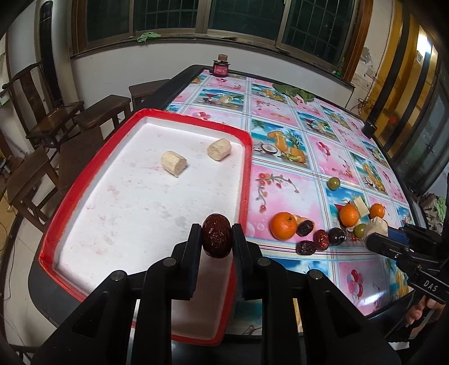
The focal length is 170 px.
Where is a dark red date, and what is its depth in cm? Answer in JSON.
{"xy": [216, 239], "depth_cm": 10.8}
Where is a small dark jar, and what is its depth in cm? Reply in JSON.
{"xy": [220, 66], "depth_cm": 52.5}
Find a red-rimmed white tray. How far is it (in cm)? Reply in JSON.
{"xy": [70, 191], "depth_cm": 15.2}
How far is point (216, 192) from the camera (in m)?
0.225
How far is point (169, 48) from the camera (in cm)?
102.8
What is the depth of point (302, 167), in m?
0.292
